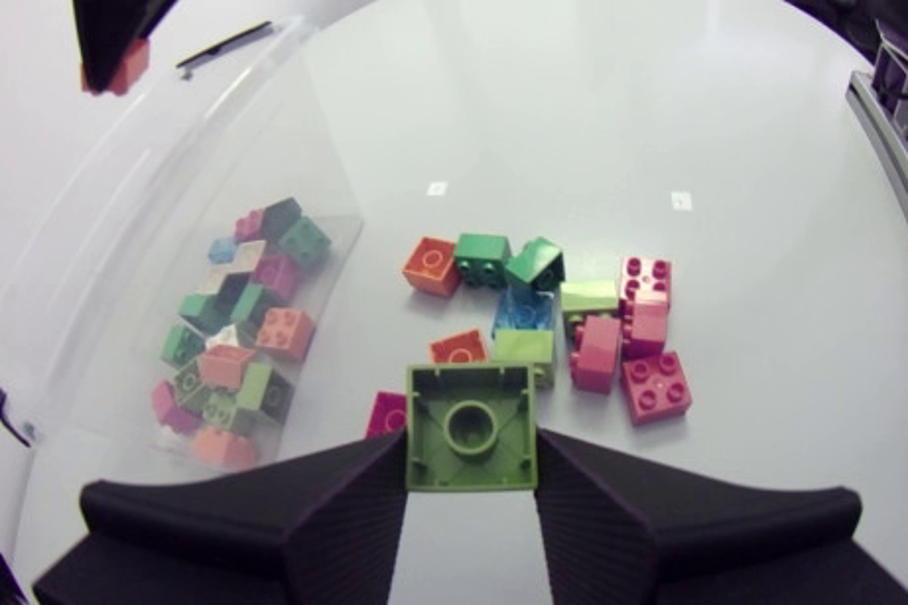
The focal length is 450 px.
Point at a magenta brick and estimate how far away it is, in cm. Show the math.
Location: (591, 361)
Opposite edges: (588, 388), (599, 318)
Span in the image = √((599 - 588)² + (388 - 318)²) = 71 px
True span ≈ 3.8 cm
Distance = focal length × true span / span in the image = 450 × 3.8 / 71 = 24.1 cm
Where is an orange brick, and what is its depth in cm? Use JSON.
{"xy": [430, 272], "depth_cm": 29.5}
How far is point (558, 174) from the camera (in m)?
0.337
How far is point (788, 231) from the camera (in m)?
0.262
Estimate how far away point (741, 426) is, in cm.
21.0
